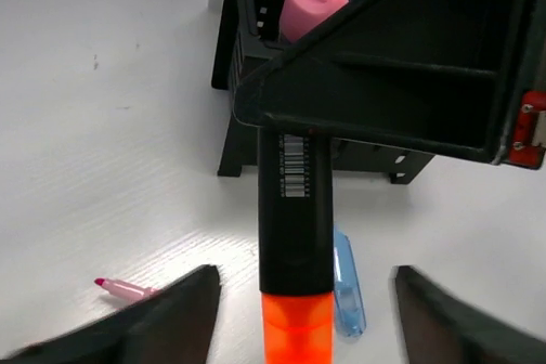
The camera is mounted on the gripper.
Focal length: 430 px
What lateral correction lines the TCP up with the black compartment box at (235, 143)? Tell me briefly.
Best guess: 5.8cm to the left.
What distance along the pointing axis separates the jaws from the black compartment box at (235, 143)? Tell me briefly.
Around 16.9cm to go.
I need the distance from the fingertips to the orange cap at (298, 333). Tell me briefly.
About 2.3cm.
